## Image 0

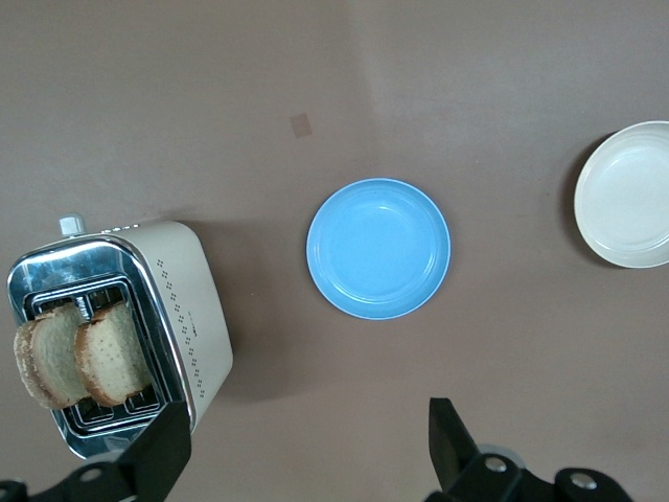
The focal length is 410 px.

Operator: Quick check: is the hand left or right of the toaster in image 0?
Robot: right
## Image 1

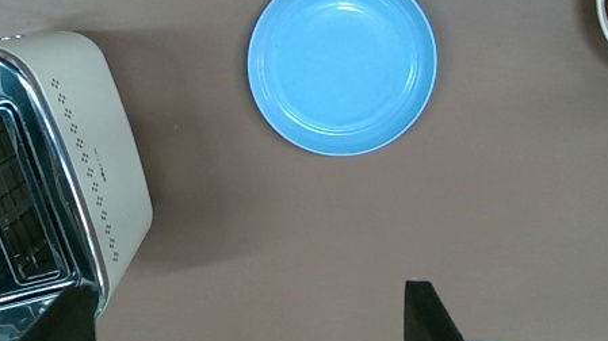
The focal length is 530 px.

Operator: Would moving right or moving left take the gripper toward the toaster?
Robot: left
